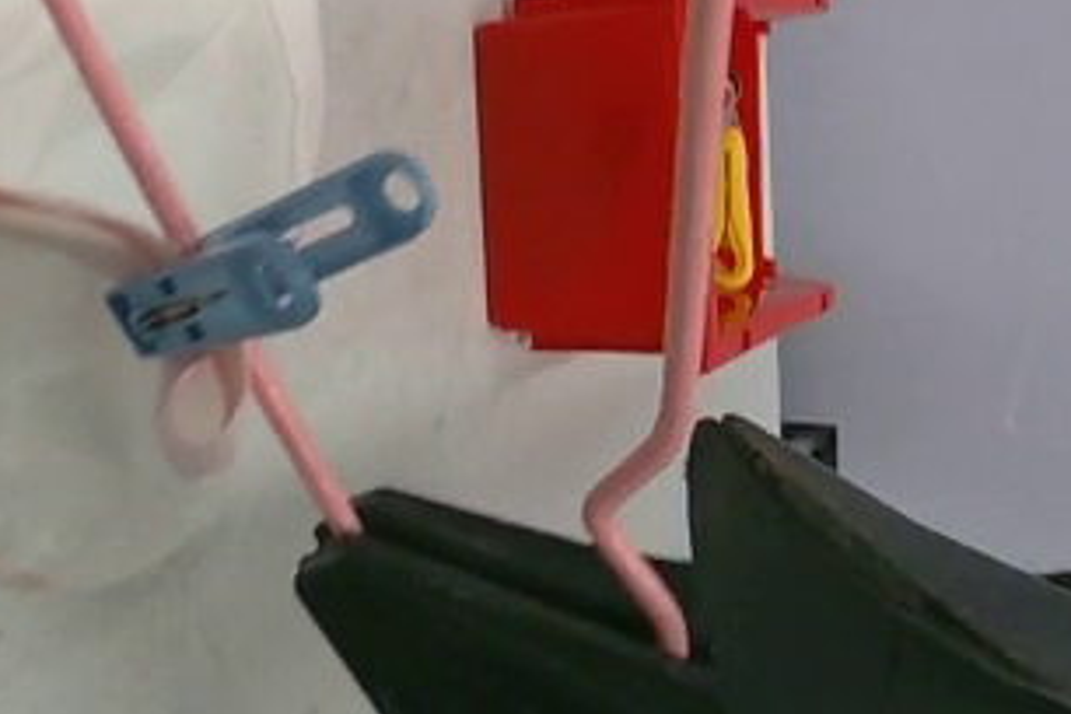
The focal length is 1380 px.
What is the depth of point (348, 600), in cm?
20.4
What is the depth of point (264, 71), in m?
0.348
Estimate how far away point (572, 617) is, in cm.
19.8
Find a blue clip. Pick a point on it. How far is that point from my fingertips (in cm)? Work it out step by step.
Where the fingertips would meet: at (320, 440), depth ≈ 14.9 cm
Blue clip: at (246, 285), depth ≈ 17.8 cm
Forward = object depth − fingertip depth = 17.8 − 14.9 = 2.9 cm
Right of the fingertips ≈ -1.1 cm
Down from the fingertips ≈ -1.7 cm
Total distance = √(forward² + right² + down²) = √(2.9² + (-1.1)² + (-1.7)²) = 3.5 cm
